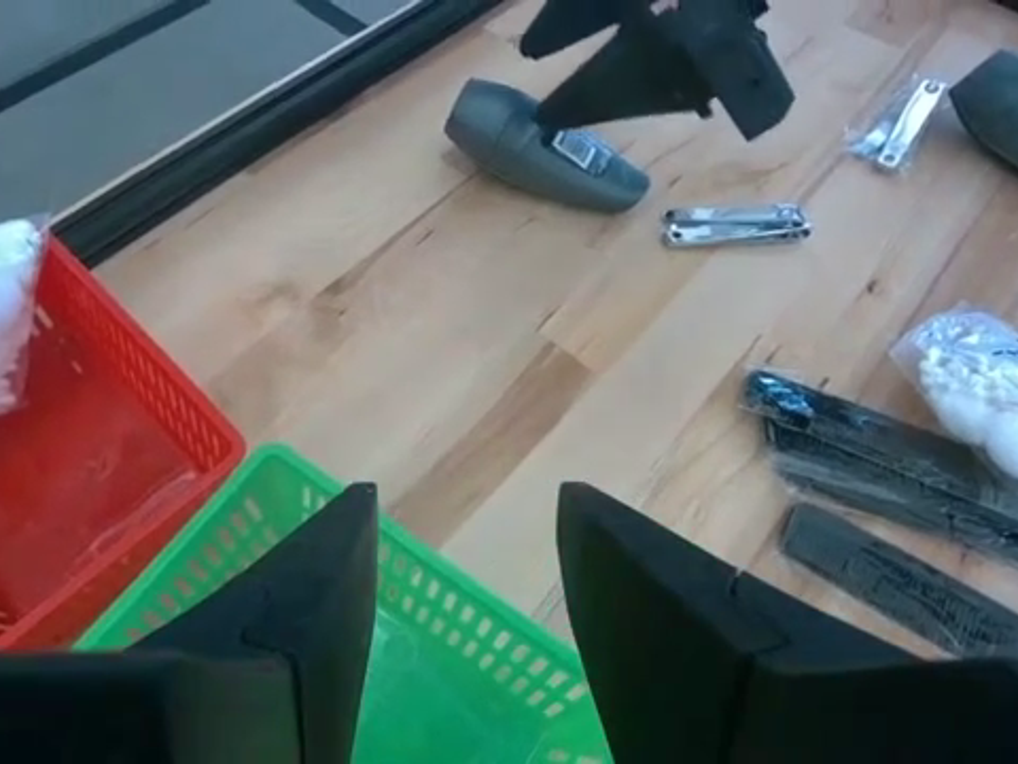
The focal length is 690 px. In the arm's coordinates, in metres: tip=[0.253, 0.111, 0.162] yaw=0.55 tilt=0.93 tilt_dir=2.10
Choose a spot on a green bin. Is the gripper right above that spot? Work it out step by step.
Green bin: pixel (476, 686)
Going straight down, the gripper lands at: (434, 693)
Gap right in the picture ≈ 0.015 m
Gap up in the picture ≈ 0.001 m
Picture right, in the arm's axes = (cos(yaw), sin(yaw)) = (cos(0.55), sin(0.55)) = (0.853, 0.523)
Picture up, in the arm's axes = (-sin(yaw), cos(yaw)) = (-0.523, 0.853)
Move = gap right × picture right + gap up × picture up = 0.015 × (0.853, 0.523) + 0.001 × (-0.523, 0.853) = (0.012, 0.009) m
New position = tip + move = (0.253, 0.111) + (0.012, 0.009) = (0.265, 0.120) m
Distance to move = √(0.012² + 0.009²) = 0.015 m
Lined up (within 0.02 m)? 0.015 < 0.02, so yes
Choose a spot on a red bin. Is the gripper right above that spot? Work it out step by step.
Red bin: pixel (9, 512)
Going straight down, the gripper lands at: (434, 693)
Gap right in the picture ≈ -0.174 m
Gap up in the picture ≈ 0.067 m
Picture right, in the arm's axes = (cos(yaw), sin(yaw)) = (cos(0.55), sin(0.55)) = (0.853, 0.523)
Picture up, in the arm's axes = (-sin(yaw), cos(yaw)) = (-0.523, 0.853)
Move = gap right × picture right + gap up × picture up = -0.174 × (0.853, 0.523) + 0.067 × (-0.523, 0.853) = (-0.183, -0.034) m
New position = tip + move = (0.253, 0.111) + (-0.183, -0.034) = (0.070, 0.077) m
Distance to move = √((-0.183)² + (-0.034)²) = 0.186 m
Lined up (within 0.02 m)? 0.186 ≥ 0.02, so no
